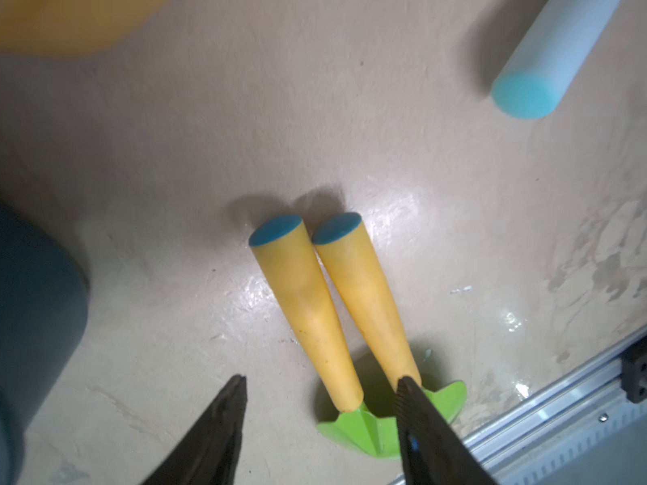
Operator: Estimate the distance from the camera to the spot at pixel <97, 127>. (Unit: inches)
Robot: 4.1
Operator: Check the photo: how much farther is the spot at pixel <476, 393> than the spot at pixel <277, 353> in inches?
Robot: 2.4
Operator: Which is nearer to us in this shot, the spot at pixel <544, 222> or the spot at pixel <398, 216>?
Robot: spot at pixel <398, 216>
Operator: Any idea how far the spot at pixel <398, 216> is from the spot at pixel <588, 318> in inches?
Robot: 8.1
Operator: I want to know how far the spot at pixel <70, 300> is from the camera. (Unit: inches)
Robot: 4.1
Operator: How far does the camera sit from the spot at pixel <588, 318> in inches?
Robot: 8.7
